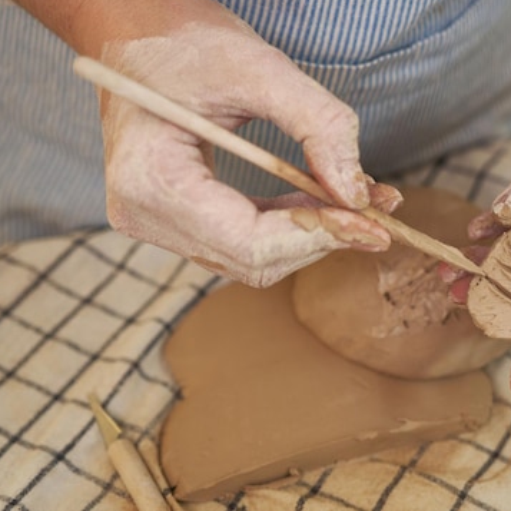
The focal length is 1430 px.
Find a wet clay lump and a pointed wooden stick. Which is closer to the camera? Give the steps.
Wet clay lump: pixel (286, 397), depth ≈ 65.8 cm
Pointed wooden stick: pixel (256, 155), depth ≈ 57.2 cm
Compare the depths: 57.2 < 65.8
Closer: pointed wooden stick
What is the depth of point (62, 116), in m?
0.741
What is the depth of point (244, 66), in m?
0.583
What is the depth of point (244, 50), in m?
0.587
